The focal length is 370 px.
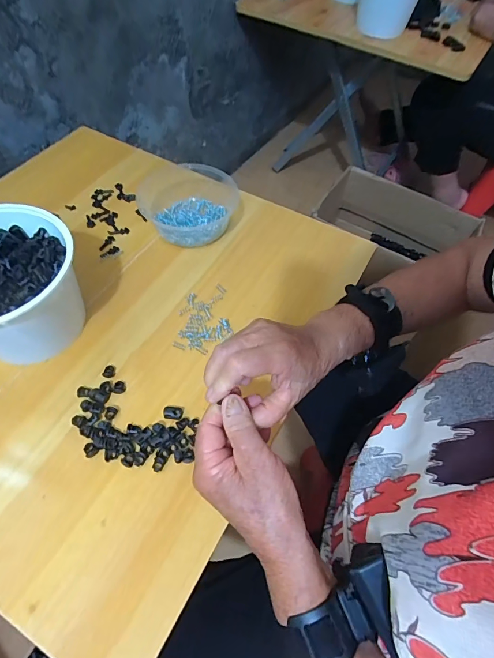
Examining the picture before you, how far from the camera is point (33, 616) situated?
308mm

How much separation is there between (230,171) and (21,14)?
34.82 inches

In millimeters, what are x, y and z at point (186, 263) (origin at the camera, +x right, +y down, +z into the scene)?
(-87, -94, 533)

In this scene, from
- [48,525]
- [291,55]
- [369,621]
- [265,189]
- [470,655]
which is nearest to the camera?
[470,655]

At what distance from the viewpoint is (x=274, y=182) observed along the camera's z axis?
1.52m

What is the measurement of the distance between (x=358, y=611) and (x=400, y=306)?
0.846ft

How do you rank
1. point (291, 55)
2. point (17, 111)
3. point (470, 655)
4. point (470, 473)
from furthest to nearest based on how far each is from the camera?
point (291, 55) → point (17, 111) → point (470, 473) → point (470, 655)

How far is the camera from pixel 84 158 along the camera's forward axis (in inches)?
26.30

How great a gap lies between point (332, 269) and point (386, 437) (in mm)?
291

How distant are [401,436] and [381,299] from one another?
13.3 cm

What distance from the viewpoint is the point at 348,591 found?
25.5cm

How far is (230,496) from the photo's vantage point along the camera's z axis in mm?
260

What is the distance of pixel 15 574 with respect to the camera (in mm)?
326

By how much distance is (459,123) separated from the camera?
1008mm

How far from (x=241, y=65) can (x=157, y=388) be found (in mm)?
1121

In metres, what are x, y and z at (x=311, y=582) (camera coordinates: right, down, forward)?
(0.044, 0.172, 0.244)

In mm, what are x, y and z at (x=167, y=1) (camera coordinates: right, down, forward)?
(-175, -717, 816)

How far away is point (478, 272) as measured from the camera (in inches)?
14.09

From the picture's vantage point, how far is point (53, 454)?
0.38m

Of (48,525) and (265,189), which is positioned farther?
(265,189)

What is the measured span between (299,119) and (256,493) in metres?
1.65

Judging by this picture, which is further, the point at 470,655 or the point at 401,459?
the point at 401,459

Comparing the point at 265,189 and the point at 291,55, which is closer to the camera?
the point at 291,55
